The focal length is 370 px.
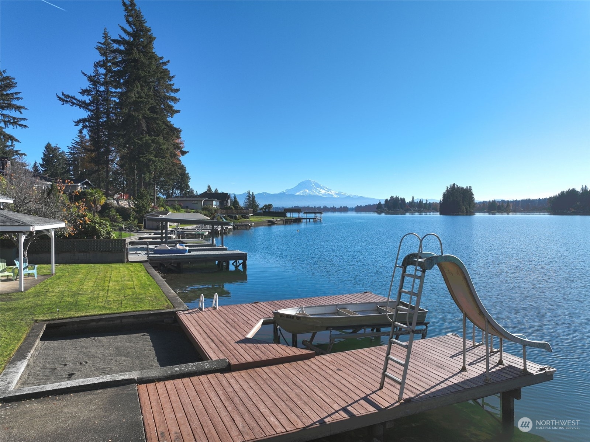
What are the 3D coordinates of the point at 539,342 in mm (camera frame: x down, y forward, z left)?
(2397, 7208, -4810)

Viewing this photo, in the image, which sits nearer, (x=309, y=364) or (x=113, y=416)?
(x=113, y=416)

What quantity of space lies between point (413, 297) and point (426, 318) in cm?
309

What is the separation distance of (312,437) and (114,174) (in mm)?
73705

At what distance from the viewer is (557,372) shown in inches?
416

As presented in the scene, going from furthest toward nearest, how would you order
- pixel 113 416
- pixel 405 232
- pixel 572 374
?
1. pixel 405 232
2. pixel 572 374
3. pixel 113 416

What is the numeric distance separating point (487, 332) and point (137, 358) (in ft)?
27.7

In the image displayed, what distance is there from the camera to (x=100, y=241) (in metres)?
21.8

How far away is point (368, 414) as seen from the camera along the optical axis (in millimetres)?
6014

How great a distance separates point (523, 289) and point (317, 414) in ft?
67.1

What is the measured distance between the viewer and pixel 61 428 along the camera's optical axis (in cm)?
538

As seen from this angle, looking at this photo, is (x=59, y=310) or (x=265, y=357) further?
(x=59, y=310)

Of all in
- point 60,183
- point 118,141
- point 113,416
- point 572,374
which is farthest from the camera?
point 118,141

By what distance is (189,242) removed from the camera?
35253 mm

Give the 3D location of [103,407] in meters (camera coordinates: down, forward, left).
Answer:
(3.08, 6.05, 3.16)

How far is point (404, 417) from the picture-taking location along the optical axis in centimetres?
788

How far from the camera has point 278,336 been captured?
1203cm

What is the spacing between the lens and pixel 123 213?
46916 millimetres

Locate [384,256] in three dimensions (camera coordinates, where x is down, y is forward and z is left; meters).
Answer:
(3.48, 35.90, -8.74)

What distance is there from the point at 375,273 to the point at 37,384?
2169cm

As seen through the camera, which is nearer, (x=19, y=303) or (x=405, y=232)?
(x=19, y=303)

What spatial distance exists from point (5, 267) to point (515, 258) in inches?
1516

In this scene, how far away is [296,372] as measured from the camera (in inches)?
303
